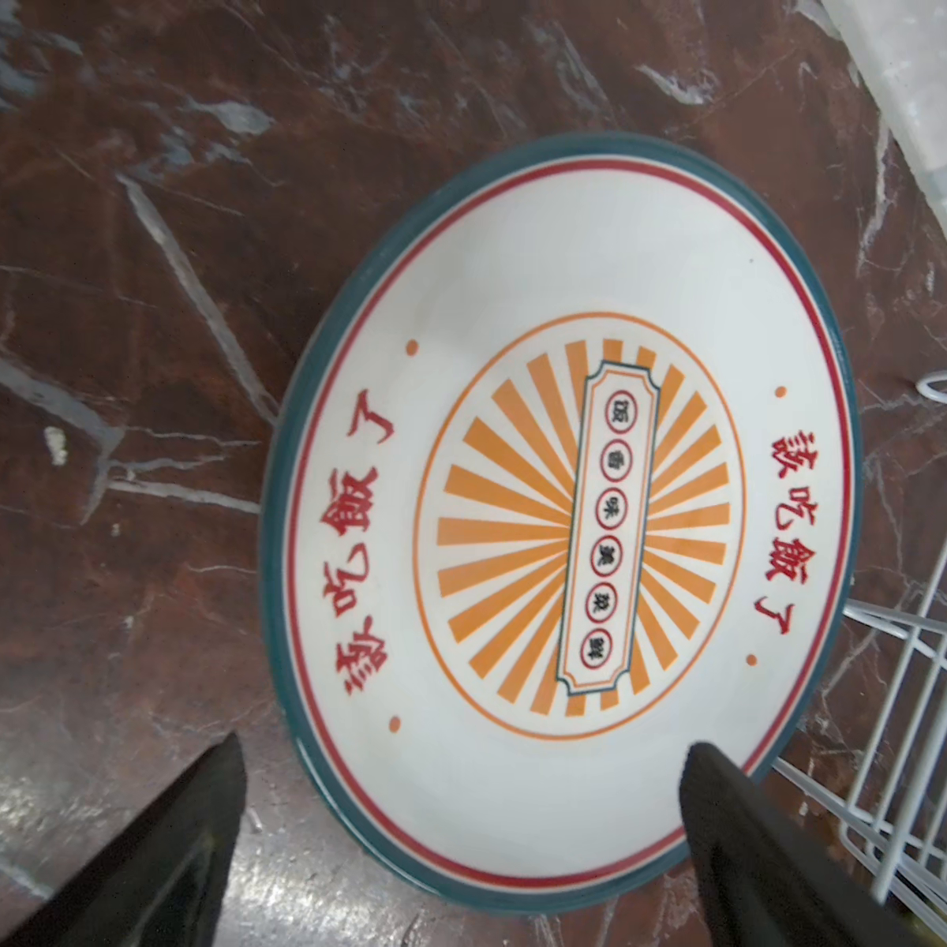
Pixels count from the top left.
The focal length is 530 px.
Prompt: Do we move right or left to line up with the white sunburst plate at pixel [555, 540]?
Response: Right

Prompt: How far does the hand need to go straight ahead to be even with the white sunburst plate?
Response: 7.2 cm

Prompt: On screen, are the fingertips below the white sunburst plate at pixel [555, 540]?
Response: Yes

